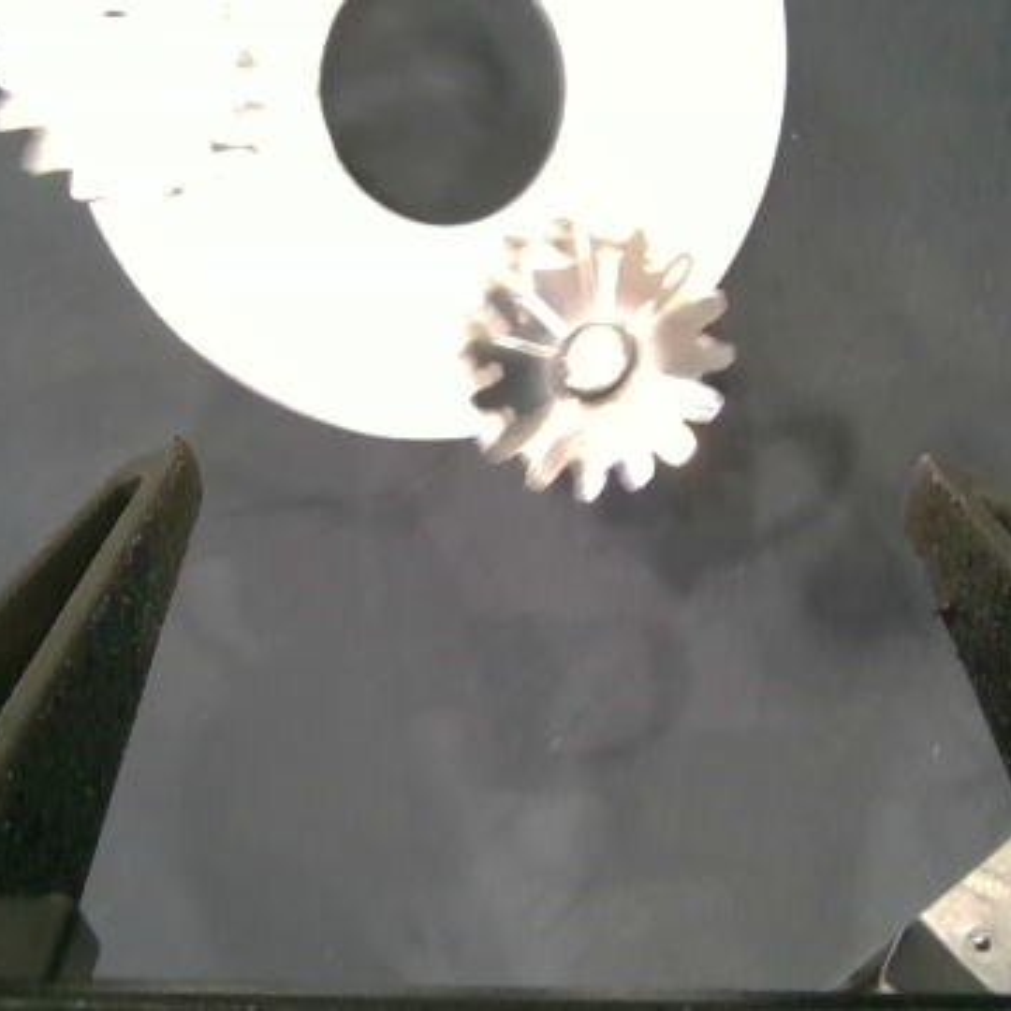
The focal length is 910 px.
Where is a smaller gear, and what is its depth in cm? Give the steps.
Position in the image: (593, 352)
Edges: (469, 333), (718, 392)
Span in pixels = √((718 − 469)² + (392 − 333)²) = 256 px
True span ≈ 4.7 cm
Distance = focal length × true span ÷ span in pixels = 910 × 4.7 ÷ 256 = 16.7 cm
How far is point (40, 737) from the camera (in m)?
0.078
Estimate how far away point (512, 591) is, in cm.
22.3
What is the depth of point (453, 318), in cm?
18.9
